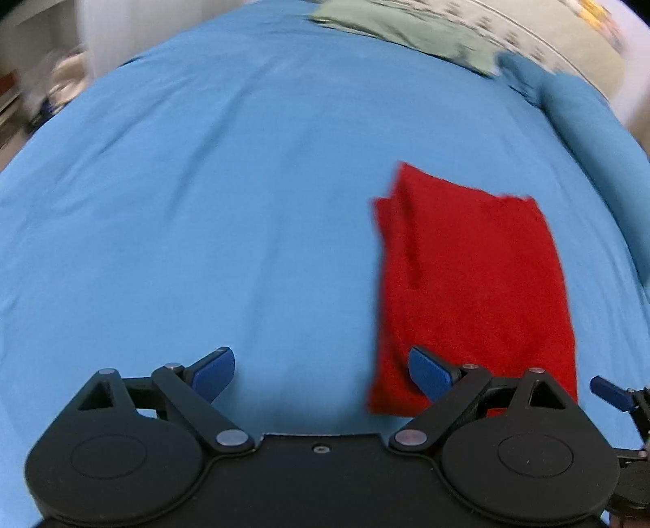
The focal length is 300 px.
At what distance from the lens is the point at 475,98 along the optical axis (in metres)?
0.581

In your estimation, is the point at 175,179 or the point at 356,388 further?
the point at 175,179

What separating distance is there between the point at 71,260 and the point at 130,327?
0.100m

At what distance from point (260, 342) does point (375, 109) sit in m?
0.398

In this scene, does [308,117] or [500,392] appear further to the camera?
[308,117]

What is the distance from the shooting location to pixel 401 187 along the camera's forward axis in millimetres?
314

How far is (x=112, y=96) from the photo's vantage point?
315 mm

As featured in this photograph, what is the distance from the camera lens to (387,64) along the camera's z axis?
56.4cm

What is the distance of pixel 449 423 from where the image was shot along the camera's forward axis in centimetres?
6.4

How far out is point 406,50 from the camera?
689 millimetres

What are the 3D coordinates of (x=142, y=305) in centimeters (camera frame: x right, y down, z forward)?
(-14.2, 2.0, 20.2)

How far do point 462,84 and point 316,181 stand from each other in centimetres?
64.9

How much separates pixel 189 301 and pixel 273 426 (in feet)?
0.368

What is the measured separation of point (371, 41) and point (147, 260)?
0.856 m

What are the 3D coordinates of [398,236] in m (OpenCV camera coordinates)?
(0.068, -0.039, 0.272)

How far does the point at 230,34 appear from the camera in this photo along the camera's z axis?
1.661 ft

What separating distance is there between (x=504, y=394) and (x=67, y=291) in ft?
0.993

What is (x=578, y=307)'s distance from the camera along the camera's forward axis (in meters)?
0.298

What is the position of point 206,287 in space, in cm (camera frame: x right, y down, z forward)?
(-9.3, 0.7, 22.5)

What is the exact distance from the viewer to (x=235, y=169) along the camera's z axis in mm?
294

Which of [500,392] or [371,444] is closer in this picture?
[371,444]

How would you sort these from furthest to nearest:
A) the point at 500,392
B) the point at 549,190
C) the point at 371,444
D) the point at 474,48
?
the point at 474,48, the point at 549,190, the point at 500,392, the point at 371,444

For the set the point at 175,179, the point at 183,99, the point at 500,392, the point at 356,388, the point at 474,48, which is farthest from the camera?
the point at 474,48
